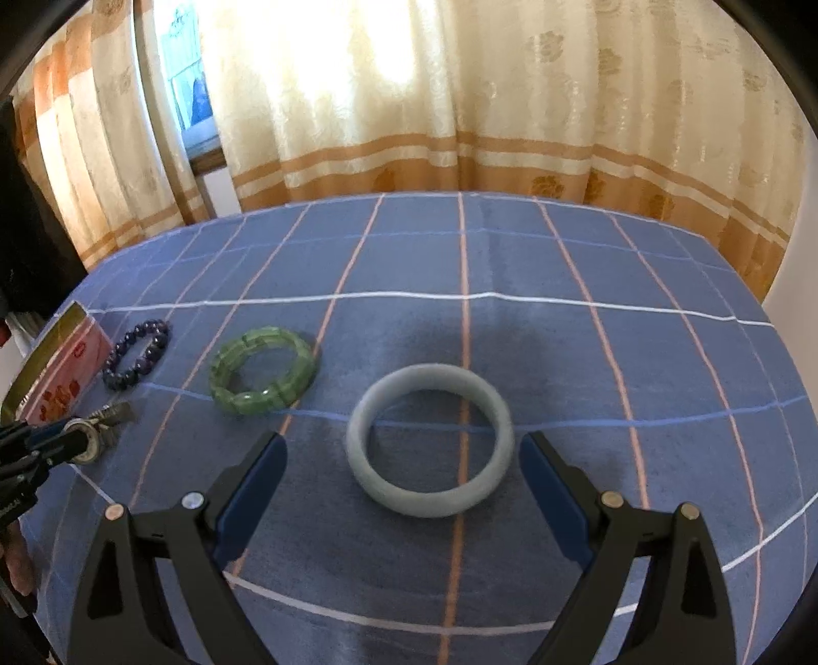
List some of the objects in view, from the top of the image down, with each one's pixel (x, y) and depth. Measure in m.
1. pale white bangle: [462, 382], 0.146 m
2. green jade bracelet: [282, 393], 0.155 m

